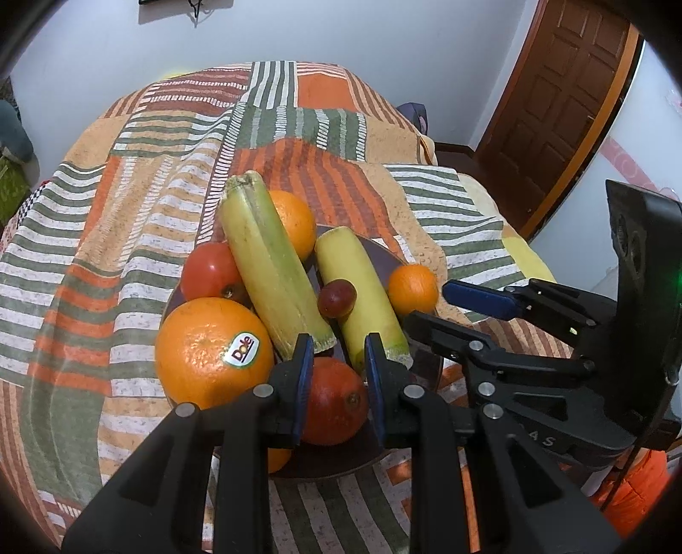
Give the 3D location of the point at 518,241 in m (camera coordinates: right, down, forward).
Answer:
(0.263, -0.050, 0.326)

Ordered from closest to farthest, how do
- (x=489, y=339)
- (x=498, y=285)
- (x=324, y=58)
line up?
(x=489, y=339) → (x=498, y=285) → (x=324, y=58)

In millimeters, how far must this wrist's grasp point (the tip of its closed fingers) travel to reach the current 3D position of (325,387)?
26

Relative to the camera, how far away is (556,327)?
0.382 feet

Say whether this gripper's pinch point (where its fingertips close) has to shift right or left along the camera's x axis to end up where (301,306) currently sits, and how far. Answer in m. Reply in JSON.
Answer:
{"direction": "left", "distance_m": 0.021}

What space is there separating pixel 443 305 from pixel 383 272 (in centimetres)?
6.3

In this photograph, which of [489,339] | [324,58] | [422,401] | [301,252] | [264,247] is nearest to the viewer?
[422,401]

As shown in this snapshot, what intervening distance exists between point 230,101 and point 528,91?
6.475 feet

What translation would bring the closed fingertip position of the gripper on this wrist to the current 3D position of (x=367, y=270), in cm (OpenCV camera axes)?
(1.7, -3.8, 4.2)

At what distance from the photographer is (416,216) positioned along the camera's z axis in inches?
10.56

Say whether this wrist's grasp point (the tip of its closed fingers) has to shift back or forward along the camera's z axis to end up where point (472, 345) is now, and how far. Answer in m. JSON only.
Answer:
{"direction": "back", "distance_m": 0.023}

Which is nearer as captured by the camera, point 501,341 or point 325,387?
point 325,387

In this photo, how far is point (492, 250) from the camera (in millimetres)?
272

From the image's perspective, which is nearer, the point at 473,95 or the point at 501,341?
the point at 501,341

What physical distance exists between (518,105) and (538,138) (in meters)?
0.300

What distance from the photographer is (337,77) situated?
1.524ft

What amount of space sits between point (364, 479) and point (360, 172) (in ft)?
1.000

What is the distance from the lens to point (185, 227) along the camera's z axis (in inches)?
8.12

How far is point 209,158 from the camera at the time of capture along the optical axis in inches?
9.93

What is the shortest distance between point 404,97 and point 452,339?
1.641 metres

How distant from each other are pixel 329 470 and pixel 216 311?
10.0 cm

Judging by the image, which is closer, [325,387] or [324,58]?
[325,387]

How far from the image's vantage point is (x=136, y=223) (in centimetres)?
20.7

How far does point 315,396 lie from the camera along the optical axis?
0.110 metres

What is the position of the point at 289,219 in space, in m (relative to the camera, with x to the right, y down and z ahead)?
(-0.036, -0.038, 0.175)

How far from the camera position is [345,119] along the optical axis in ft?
1.186

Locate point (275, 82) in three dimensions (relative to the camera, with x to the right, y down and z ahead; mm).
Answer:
(-128, -374, 397)
